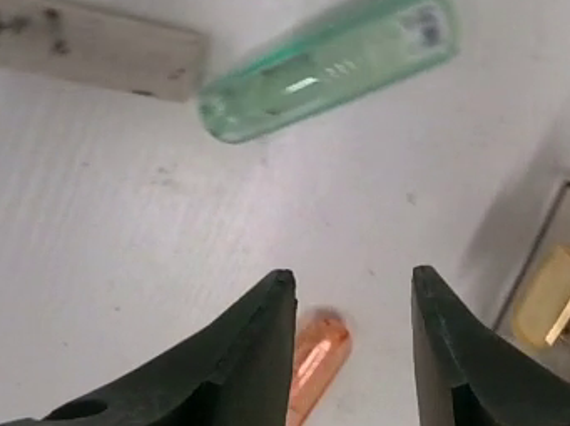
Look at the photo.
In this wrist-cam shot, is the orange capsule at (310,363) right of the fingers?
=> Nope
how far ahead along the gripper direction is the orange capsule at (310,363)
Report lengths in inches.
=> 1.2 in
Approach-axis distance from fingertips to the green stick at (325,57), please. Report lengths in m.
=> 0.081 m
